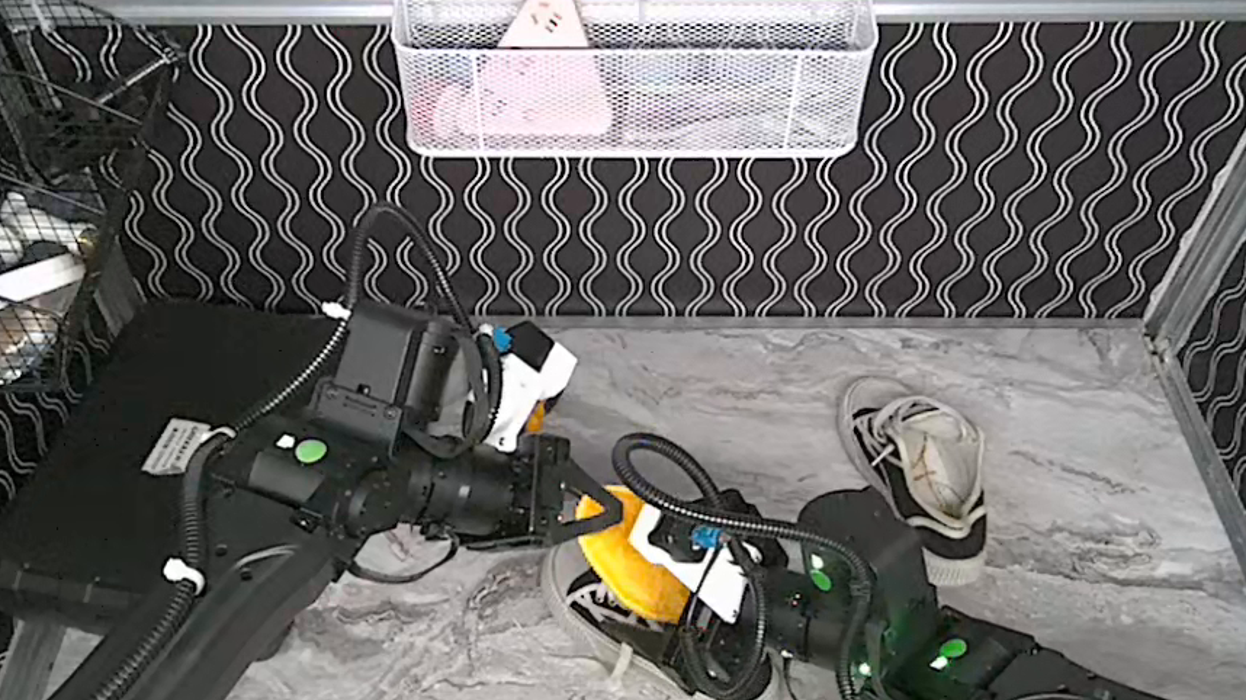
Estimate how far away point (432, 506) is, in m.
0.642
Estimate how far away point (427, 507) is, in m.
0.642
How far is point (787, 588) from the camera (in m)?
0.712
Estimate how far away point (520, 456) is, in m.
0.673
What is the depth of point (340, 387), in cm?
60.7
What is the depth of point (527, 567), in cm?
102.7
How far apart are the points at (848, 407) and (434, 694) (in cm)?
50.6
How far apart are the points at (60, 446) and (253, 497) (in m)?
0.673
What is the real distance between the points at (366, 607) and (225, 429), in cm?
43.3
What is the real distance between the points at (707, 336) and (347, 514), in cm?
73.4
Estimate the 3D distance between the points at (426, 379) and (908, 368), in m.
0.726
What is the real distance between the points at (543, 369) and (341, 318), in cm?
15.2
